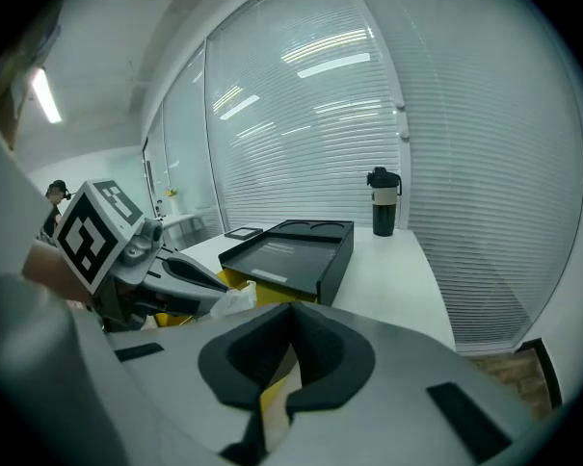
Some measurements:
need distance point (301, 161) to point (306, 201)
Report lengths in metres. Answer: 0.175 m
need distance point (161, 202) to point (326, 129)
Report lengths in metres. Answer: 2.159 m
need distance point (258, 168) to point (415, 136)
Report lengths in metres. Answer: 0.679 m
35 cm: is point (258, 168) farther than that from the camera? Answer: Yes
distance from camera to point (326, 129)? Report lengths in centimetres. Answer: 47.1 cm
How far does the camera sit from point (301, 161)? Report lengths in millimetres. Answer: 570 mm
